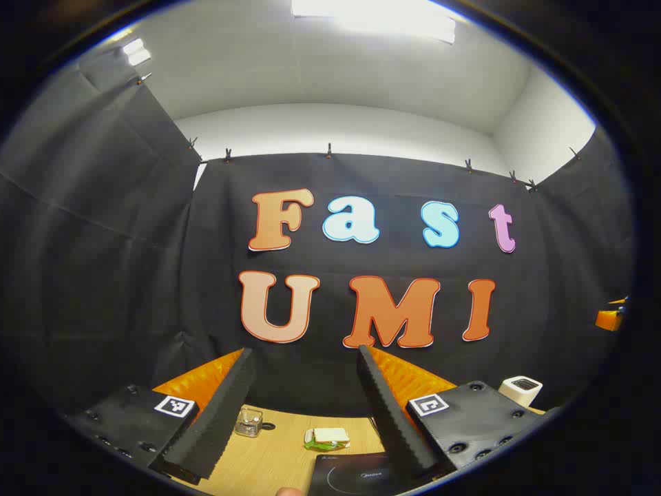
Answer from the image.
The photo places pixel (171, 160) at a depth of 28in.
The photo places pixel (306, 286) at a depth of 30in.
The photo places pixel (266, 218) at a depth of 34in.
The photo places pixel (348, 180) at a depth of 36in.
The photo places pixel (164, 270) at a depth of 25in.
